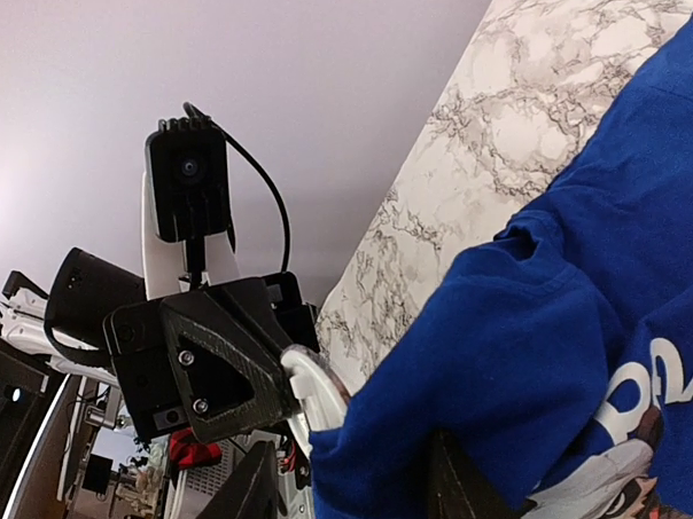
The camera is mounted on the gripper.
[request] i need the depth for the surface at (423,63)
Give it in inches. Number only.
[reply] 20.4
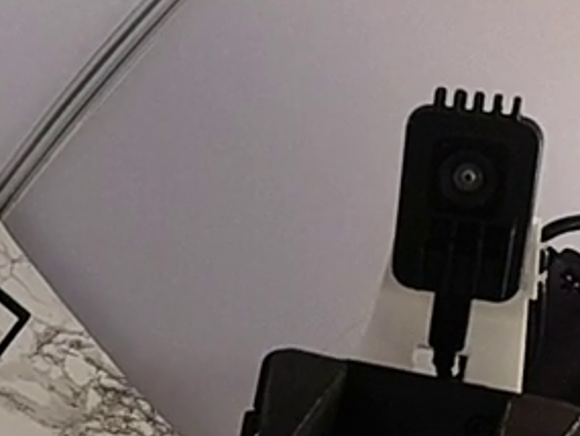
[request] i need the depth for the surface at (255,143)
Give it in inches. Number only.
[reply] 32.4
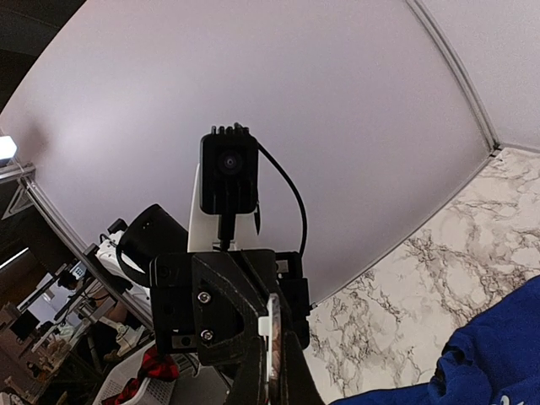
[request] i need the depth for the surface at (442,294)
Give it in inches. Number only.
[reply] 16.0
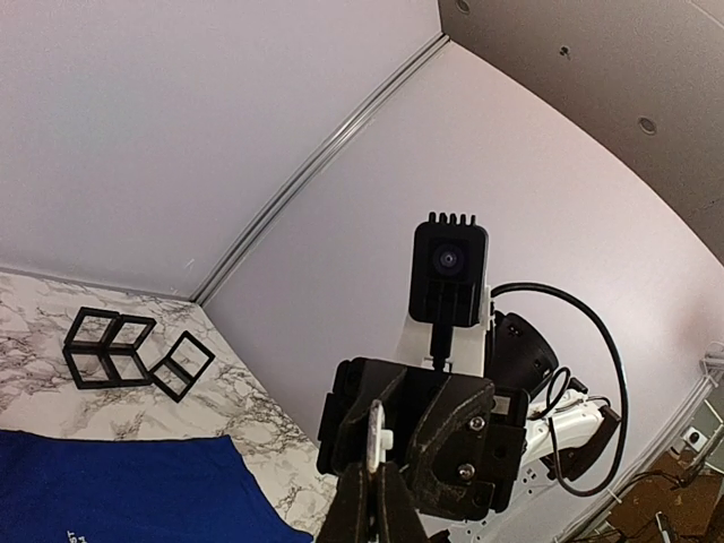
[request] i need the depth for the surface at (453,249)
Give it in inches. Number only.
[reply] 7.0
